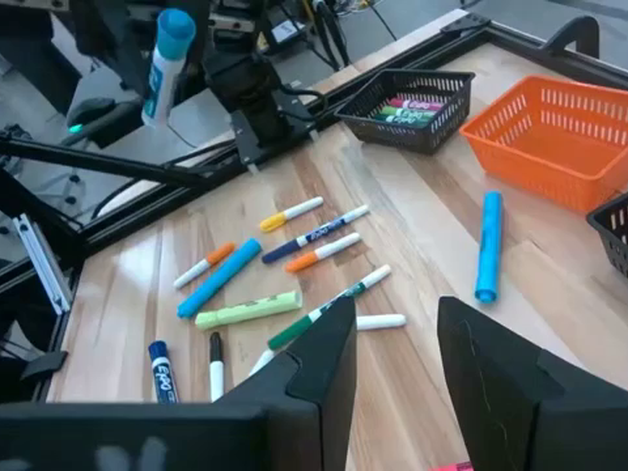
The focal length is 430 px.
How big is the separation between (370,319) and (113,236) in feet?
1.62

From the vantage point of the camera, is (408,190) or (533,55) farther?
(533,55)

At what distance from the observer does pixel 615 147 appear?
37.9 cm

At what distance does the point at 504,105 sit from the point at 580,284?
21.4 centimetres

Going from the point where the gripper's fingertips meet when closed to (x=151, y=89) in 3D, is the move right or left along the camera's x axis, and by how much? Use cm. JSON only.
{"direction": "left", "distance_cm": 12.8}

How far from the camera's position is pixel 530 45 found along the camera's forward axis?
553 mm

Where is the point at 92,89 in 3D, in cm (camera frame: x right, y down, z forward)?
(-56.7, -37.6, 114.8)

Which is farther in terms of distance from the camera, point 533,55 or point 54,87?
point 54,87

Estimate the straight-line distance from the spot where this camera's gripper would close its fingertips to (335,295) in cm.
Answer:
31.7

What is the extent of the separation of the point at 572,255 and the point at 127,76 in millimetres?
362

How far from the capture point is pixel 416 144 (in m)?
0.50

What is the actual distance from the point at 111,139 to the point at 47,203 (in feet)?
1.35

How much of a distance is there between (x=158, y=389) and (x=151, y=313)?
5.32 inches

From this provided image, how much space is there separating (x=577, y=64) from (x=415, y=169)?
233 millimetres

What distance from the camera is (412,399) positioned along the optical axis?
31.4 centimetres

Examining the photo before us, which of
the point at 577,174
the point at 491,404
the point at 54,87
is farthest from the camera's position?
the point at 54,87

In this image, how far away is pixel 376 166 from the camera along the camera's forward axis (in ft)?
1.76

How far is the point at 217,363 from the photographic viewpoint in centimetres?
41.5

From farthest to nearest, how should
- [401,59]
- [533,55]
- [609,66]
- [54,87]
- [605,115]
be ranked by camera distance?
[54,87] > [401,59] > [533,55] > [609,66] > [605,115]

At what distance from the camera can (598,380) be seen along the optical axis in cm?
6.0

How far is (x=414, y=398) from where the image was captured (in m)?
0.31

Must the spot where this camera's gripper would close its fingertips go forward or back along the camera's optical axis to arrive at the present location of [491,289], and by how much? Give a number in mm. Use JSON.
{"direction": "forward", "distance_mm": 222}

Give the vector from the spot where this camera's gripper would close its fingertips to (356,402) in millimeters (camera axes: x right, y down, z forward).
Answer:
(13, 113, 225)

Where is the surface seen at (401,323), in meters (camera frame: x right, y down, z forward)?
(0.075, 0.076, 0.358)

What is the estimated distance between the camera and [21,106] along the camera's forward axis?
404.5cm

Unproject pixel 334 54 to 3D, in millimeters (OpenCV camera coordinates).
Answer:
(79, -675, 1581)

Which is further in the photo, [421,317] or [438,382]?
[421,317]
